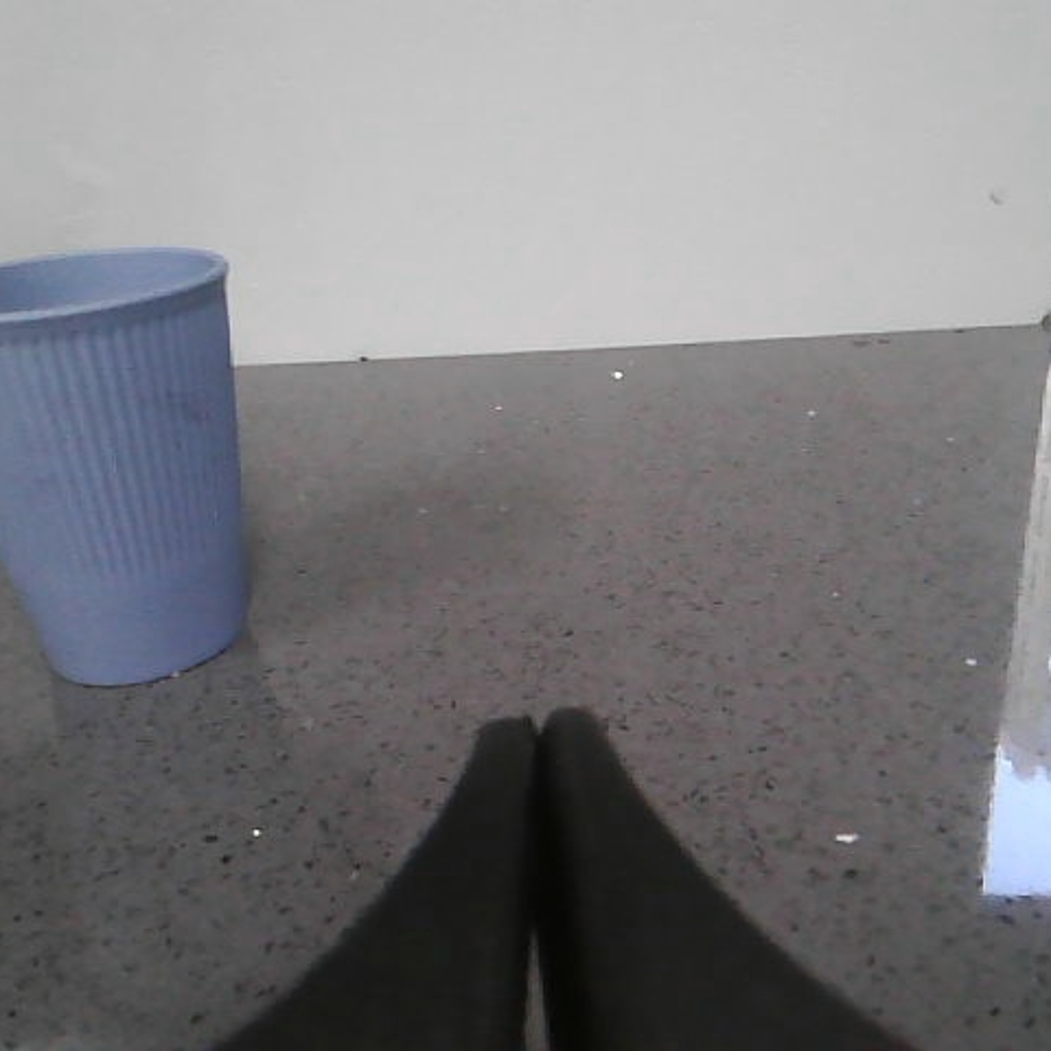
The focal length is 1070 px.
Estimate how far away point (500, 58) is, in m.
0.528
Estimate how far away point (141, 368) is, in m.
0.260
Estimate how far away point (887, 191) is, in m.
0.540
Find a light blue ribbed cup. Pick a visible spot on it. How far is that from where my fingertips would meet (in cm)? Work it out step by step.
Where the fingertips would meet: pixel (553, 794), depth ≈ 11.7 cm
Light blue ribbed cup: pixel (73, 373), depth ≈ 25.1 cm
Ahead = object depth - fingertip depth = 25.1 - 11.7 = 13.4 cm
Right of the fingertips ≈ -11.1 cm
Down from the fingertips ≈ -6.2 cm
Distance = sqrt(ahead^2 + right^2 + down^2) = sqrt(13.4^2 + (-11.1)^2 + (-6.2)^2) = 18.5 cm
